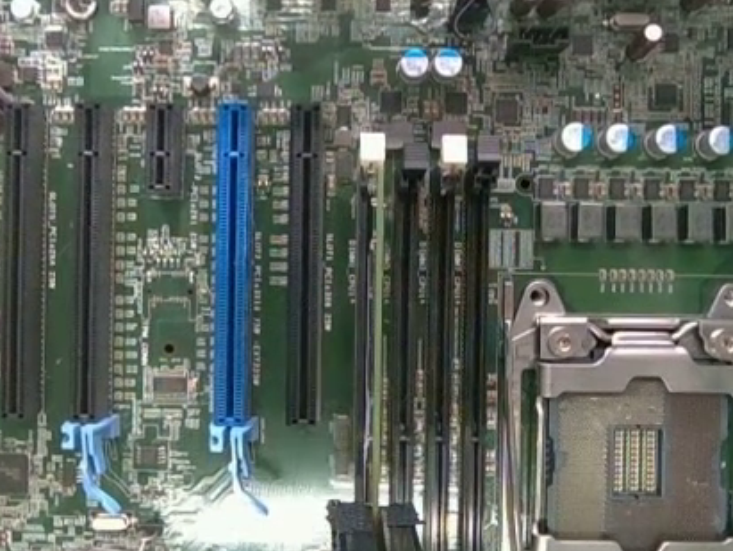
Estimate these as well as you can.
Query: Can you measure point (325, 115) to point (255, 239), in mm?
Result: 42 mm
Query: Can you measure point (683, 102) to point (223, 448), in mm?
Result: 166 mm
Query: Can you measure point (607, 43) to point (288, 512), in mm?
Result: 166 mm
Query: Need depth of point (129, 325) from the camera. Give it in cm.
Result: 20.3 cm
